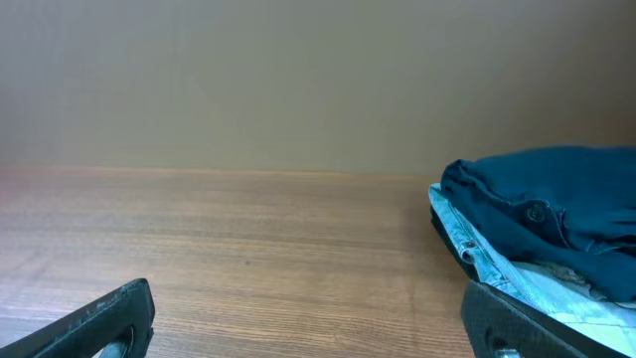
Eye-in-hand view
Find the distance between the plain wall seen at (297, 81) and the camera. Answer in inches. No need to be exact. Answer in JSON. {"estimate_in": 22}
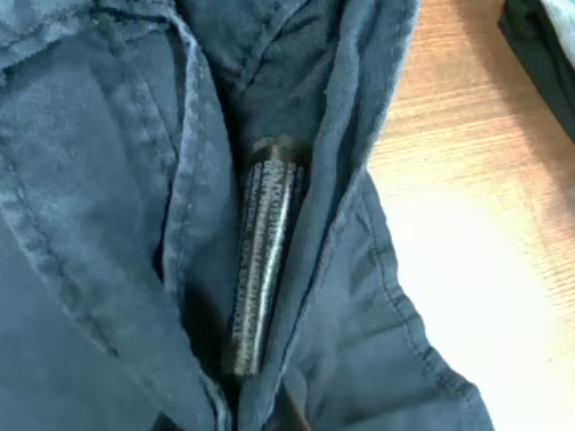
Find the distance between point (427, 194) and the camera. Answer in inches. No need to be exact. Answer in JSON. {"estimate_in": 14}
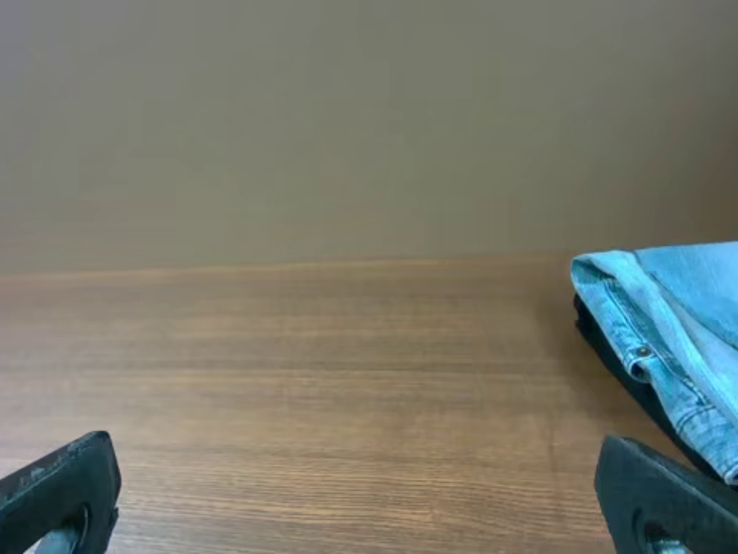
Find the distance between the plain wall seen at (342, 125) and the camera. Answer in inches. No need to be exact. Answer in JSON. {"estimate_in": 22}
